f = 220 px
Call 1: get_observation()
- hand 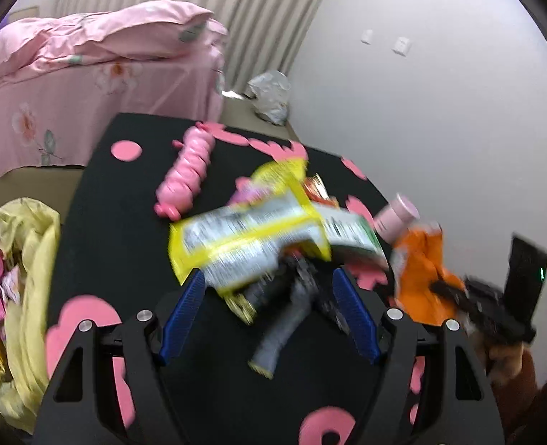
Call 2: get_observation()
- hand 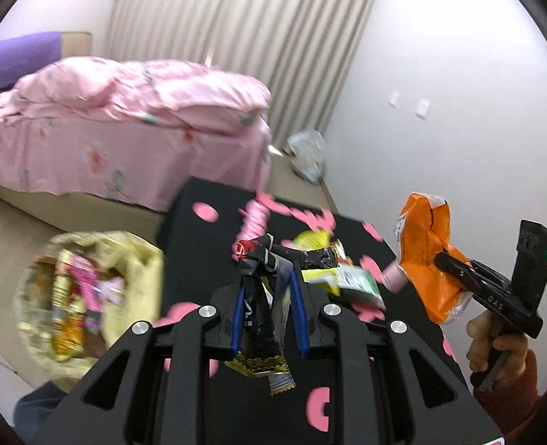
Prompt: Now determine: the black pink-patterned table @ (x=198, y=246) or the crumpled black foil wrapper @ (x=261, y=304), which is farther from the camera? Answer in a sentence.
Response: Comparing the crumpled black foil wrapper @ (x=261, y=304) and the black pink-patterned table @ (x=198, y=246), the more distant object is the black pink-patterned table.

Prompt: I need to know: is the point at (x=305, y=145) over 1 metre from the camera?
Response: Yes

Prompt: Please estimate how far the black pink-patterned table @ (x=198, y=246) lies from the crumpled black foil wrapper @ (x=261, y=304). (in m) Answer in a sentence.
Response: Going straight from the black pink-patterned table @ (x=198, y=246) to the crumpled black foil wrapper @ (x=261, y=304) covers 0.22 metres.

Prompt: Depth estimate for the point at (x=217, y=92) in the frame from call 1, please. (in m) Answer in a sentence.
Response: The range from the camera to the point at (x=217, y=92) in the frame from call 1 is 0.45 metres.

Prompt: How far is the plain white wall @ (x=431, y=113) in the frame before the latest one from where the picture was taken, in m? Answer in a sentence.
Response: The plain white wall @ (x=431, y=113) in the frame before the latest one lies at roughly 0.58 metres from the camera.

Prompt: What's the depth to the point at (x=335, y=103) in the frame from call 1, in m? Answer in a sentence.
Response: Seen from the camera, the point at (x=335, y=103) in the frame from call 1 lies at a depth of 1.14 metres.

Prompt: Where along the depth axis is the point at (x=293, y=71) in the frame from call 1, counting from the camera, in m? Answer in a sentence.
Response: As far as I can tell, the point at (x=293, y=71) in the frame from call 1 is 1.69 metres from the camera.

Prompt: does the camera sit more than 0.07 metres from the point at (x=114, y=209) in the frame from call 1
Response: Yes

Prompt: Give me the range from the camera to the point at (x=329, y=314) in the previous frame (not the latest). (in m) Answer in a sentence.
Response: Looking through the camera, the point at (x=329, y=314) in the previous frame (not the latest) is about 0.18 metres away.

